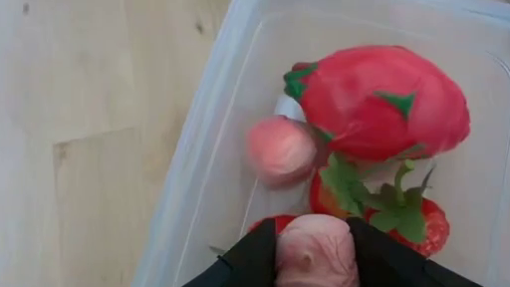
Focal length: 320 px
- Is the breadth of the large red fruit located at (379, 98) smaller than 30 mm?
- no
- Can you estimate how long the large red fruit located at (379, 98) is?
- approximately 61 mm
